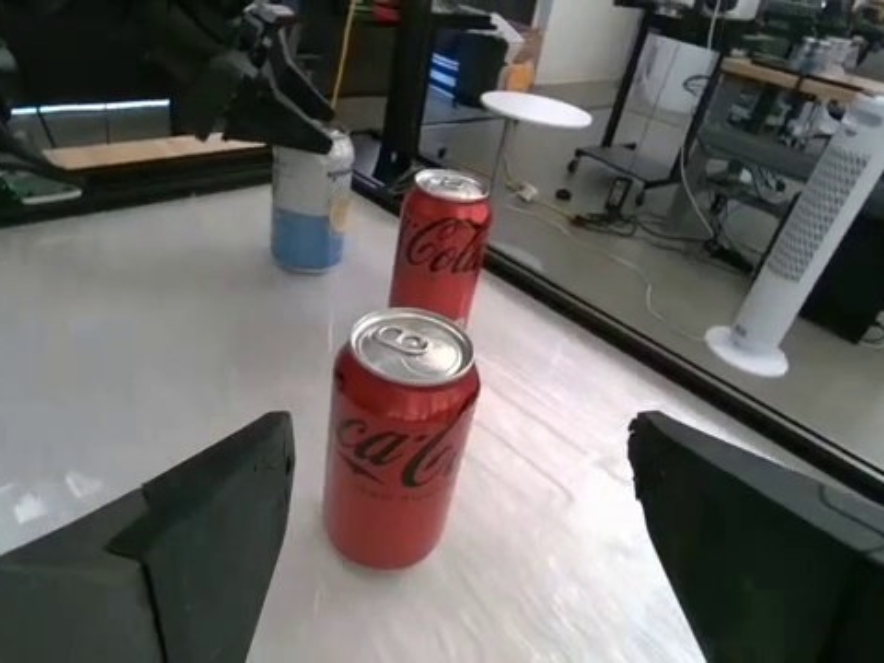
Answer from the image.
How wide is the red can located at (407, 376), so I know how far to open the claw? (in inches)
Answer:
2.3 in
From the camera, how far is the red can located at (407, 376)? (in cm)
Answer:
24.5 cm
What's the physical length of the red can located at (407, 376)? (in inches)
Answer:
5.0 in
